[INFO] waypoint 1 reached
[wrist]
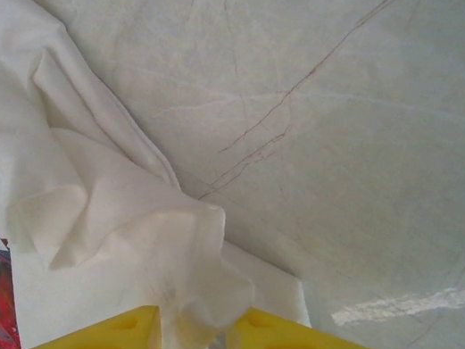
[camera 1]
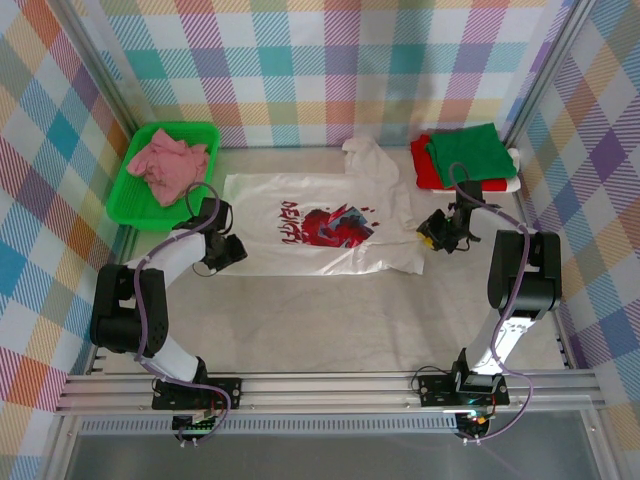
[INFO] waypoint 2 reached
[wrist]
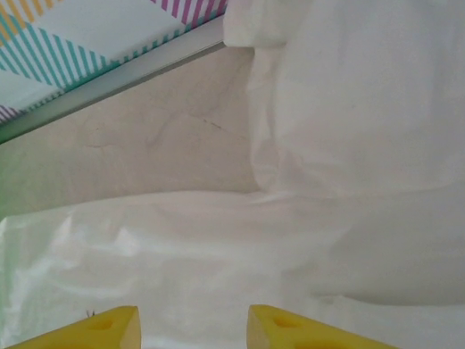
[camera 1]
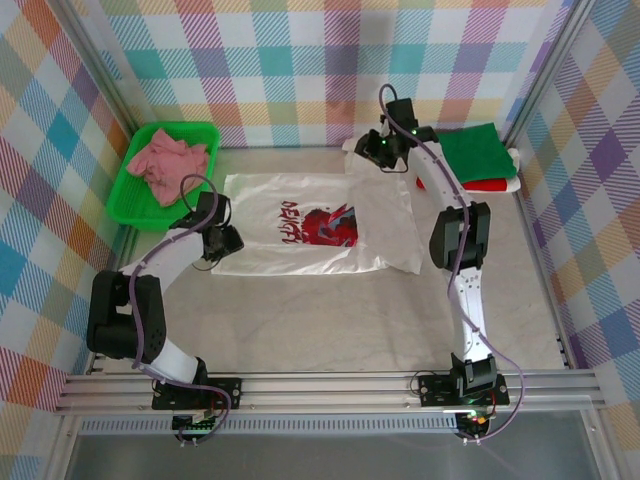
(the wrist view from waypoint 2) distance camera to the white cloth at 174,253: 28 centimetres
